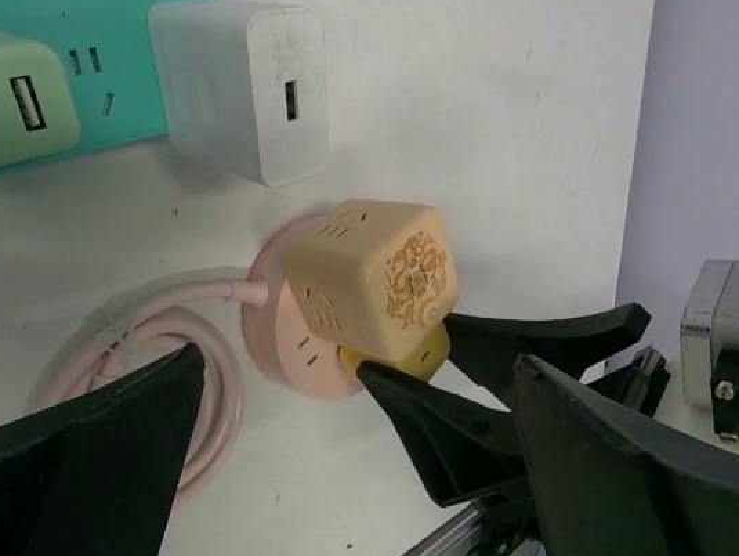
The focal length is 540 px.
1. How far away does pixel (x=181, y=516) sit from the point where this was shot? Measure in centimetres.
It's roughly 27.2 centimetres from the lens.
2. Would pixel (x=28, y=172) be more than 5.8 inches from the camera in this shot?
Yes
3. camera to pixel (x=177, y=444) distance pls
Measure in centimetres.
I'd say 13.0 centimetres.
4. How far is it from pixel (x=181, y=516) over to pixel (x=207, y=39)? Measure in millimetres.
That's roughly 225 millimetres.
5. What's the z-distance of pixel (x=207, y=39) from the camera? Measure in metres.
Close to 0.169 metres.
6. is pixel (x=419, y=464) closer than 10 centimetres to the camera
No
